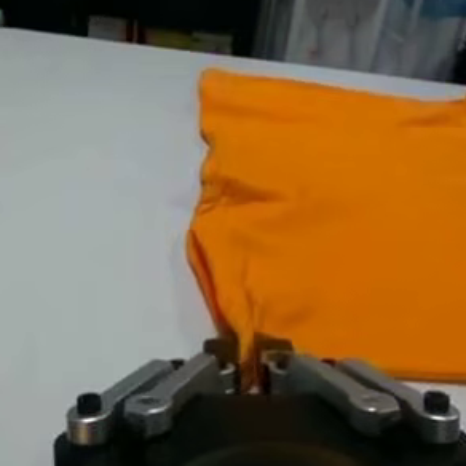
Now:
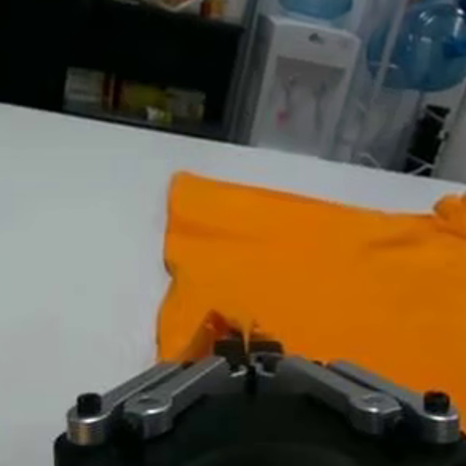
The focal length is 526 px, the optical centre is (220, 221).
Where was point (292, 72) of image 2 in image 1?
[323, 5]
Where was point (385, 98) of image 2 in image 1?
[422, 28]
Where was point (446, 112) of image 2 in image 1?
out of view
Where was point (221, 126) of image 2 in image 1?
hidden
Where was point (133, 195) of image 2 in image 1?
[167, 109]
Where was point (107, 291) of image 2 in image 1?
[147, 196]
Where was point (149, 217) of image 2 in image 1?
[186, 129]
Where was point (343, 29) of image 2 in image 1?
out of view
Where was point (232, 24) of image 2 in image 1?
out of view
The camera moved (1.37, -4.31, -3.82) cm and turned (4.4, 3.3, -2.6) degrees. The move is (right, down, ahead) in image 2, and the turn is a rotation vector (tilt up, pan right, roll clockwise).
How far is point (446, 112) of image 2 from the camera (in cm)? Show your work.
Match in image 1: out of view, so can't triangulate
Depth by eye: about 200.6 cm
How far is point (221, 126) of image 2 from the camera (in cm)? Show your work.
Match in image 1: hidden, so can't triangulate
Depth by eye: about 193.4 cm
